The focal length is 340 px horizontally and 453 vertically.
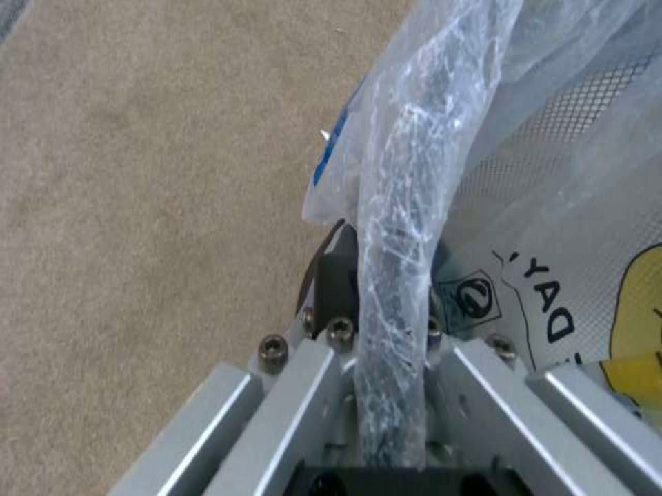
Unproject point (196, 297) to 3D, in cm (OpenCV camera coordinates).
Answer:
(-16.5, 4.6, 41.3)

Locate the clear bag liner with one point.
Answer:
[400, 262]

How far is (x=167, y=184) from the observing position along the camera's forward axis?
1.460ft

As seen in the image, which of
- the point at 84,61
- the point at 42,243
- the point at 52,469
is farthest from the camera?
the point at 84,61

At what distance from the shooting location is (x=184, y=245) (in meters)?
0.427

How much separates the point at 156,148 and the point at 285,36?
9.10 inches

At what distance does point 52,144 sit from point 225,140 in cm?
22.8

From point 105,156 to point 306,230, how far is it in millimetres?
282

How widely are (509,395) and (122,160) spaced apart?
19.82 inches

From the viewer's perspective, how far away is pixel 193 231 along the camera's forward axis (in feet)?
1.421

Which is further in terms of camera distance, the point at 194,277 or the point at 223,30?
the point at 223,30

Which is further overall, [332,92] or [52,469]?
[332,92]

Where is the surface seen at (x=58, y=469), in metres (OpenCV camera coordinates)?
(-0.294, 0.180, 0.358)

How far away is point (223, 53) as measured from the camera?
1.645ft

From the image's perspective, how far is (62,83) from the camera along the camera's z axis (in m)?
0.467

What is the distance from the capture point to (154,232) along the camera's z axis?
0.428 meters

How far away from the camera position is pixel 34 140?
1.457 ft

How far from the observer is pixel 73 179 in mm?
436
